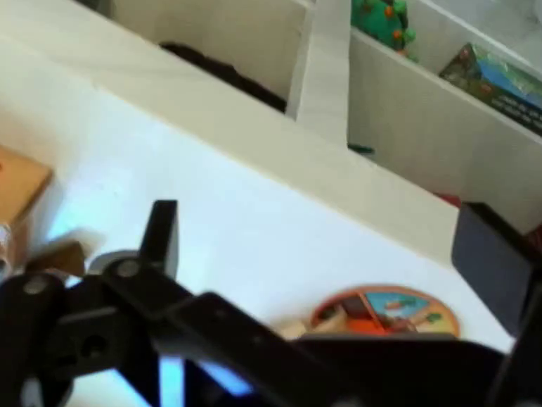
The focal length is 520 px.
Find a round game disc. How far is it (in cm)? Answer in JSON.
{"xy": [377, 310], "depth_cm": 33.8}
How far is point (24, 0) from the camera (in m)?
0.29
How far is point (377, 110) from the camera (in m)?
0.74
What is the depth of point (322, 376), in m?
0.07
